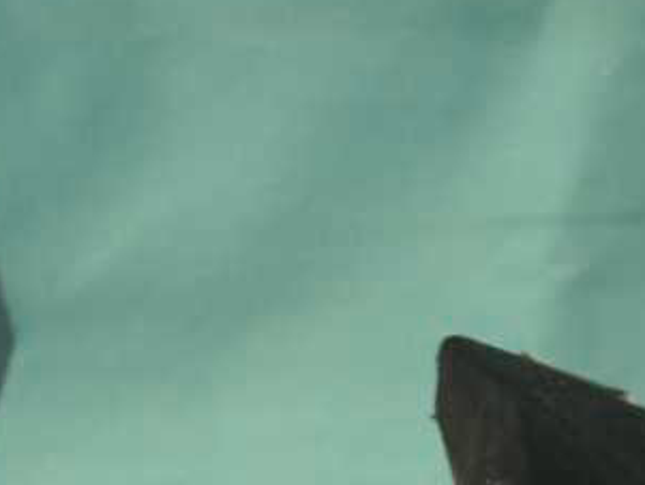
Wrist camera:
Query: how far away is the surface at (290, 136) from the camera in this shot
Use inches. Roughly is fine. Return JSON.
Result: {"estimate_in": 15}
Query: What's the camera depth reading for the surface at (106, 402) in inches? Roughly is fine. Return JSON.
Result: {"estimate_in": 16}
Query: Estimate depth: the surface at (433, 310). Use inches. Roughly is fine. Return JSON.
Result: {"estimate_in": 16}
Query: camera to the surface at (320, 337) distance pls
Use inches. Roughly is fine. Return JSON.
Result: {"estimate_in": 16}
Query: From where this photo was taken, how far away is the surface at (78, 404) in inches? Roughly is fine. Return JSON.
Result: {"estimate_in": 16}
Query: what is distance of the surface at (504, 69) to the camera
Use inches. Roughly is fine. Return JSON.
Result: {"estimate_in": 15}
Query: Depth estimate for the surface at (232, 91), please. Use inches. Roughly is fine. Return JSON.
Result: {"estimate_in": 15}
